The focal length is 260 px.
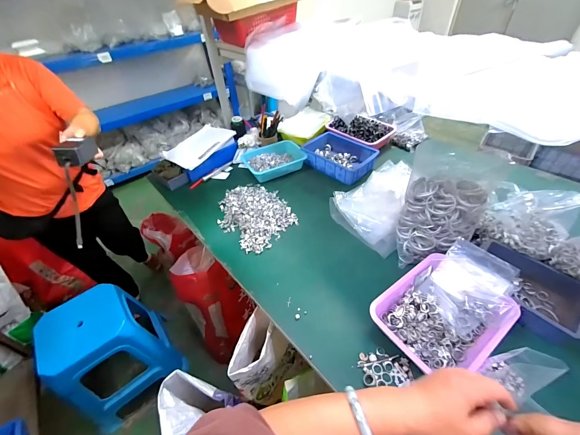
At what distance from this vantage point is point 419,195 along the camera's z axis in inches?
28.40

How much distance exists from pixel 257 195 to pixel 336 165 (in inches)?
14.21

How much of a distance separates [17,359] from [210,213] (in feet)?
3.508

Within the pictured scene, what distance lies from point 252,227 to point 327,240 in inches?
10.31

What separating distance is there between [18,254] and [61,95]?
853mm

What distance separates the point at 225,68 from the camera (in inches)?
96.13

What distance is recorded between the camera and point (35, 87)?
0.834 metres

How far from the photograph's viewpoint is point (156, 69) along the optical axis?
2.289m

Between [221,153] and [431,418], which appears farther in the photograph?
[221,153]

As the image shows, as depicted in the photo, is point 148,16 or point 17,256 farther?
point 148,16

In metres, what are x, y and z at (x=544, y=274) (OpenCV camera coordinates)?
(0.682, 0.153, 0.698)

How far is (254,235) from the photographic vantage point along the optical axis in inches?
34.78

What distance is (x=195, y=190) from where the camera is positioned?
1.126 m

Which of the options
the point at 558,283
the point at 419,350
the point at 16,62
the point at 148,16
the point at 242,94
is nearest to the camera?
the point at 419,350

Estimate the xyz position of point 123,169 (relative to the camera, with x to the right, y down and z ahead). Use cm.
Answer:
(-146.3, -42.5, 229.2)

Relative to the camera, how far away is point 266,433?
241mm

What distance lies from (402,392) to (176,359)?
121.2cm

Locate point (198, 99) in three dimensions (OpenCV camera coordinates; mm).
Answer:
(-858, -1112, 2450)

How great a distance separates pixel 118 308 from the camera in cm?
103.0

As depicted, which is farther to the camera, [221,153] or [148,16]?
[148,16]

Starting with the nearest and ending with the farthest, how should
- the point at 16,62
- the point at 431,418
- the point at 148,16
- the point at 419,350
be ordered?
1. the point at 431,418
2. the point at 419,350
3. the point at 16,62
4. the point at 148,16

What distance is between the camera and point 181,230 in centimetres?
141.2

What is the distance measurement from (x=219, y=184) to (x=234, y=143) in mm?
222
